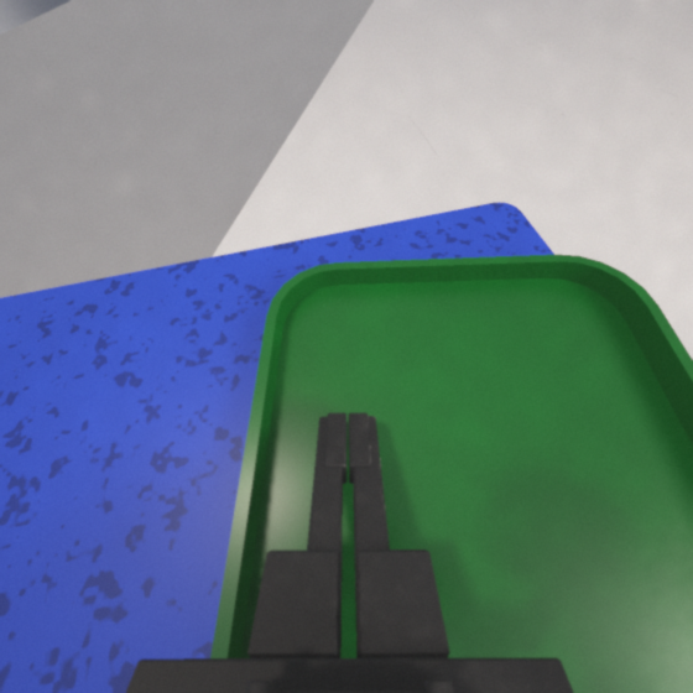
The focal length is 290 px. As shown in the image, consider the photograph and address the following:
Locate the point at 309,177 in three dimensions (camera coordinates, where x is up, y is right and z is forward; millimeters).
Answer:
(146, -31, 250)

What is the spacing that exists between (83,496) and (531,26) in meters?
0.661

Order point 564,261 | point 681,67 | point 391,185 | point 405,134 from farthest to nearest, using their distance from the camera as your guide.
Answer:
point 681,67 > point 405,134 > point 391,185 > point 564,261

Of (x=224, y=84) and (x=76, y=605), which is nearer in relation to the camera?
(x=76, y=605)

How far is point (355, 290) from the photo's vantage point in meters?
0.185

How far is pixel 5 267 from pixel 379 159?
1.875 metres

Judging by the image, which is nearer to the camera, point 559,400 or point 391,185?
point 559,400

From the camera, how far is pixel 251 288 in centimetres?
19.4

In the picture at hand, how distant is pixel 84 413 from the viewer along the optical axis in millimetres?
158

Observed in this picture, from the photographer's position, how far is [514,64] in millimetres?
331

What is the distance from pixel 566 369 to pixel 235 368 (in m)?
0.179

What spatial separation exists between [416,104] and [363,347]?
29.2cm

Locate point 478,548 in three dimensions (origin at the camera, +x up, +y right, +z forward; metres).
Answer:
(-0.082, 0.054, 0.118)

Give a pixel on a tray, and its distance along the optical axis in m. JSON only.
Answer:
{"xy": [489, 456], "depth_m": 0.134}

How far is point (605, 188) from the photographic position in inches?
8.77

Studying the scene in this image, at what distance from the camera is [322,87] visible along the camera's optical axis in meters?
0.331

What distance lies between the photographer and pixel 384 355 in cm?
16.2

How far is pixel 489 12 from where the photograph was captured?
41.3cm
